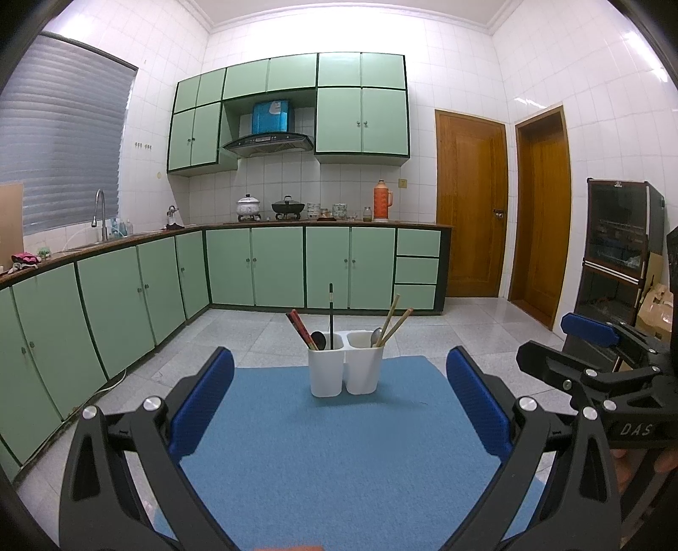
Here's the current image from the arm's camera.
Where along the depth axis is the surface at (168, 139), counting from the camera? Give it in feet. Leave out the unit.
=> 6.4
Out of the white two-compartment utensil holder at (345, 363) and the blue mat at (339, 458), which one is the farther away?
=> white two-compartment utensil holder
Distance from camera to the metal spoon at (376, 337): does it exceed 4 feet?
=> no
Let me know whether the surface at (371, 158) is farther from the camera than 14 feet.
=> no
